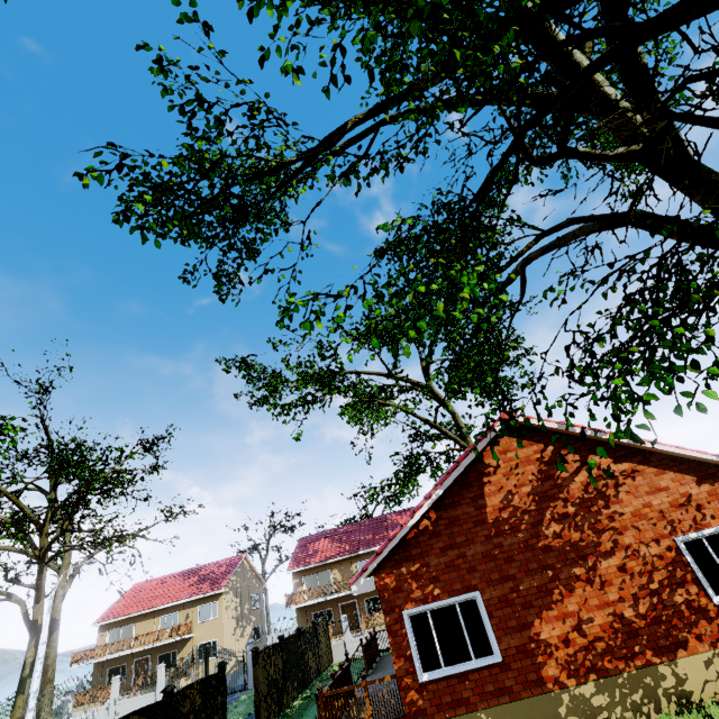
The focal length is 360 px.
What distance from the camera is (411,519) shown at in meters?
9.88

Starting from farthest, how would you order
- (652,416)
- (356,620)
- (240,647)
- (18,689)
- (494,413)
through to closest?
(240,647) → (356,620) → (18,689) → (494,413) → (652,416)

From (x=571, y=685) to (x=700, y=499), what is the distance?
5612mm

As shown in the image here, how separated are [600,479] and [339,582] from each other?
2853 centimetres

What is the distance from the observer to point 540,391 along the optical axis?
4680 mm

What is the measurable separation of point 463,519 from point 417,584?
6.78 feet

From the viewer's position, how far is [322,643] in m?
22.5

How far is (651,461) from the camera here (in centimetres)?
987

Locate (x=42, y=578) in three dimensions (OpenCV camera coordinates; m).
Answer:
(-21.85, 15.04, 24.75)

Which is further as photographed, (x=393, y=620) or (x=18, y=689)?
(x=18, y=689)

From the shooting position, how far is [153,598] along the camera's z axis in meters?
37.0

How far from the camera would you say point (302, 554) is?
37094 mm

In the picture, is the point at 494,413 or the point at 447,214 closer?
the point at 494,413

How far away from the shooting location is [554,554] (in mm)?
9195

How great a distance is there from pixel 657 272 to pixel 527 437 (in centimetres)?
779

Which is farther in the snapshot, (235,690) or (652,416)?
(235,690)

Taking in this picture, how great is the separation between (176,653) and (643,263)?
45.8 m

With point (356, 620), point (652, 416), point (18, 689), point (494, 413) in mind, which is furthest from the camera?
point (356, 620)

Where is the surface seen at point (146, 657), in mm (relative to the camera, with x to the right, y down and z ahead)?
(-20060, 28106, 33875)

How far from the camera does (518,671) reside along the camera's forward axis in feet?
27.0

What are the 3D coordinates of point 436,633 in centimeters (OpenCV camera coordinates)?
(189, 672, 884)

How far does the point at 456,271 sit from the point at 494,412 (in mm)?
4504

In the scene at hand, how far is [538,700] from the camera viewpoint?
794 cm
